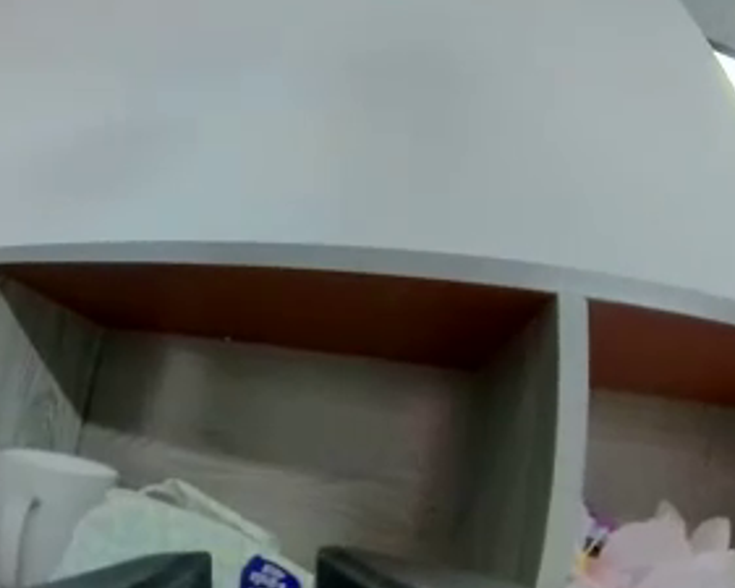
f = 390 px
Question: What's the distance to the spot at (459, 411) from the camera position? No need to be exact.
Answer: I'd say 26 cm.

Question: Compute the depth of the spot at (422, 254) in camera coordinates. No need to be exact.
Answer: Close to 16 cm.

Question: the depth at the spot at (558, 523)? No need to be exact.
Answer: It's roughly 12 cm from the lens.

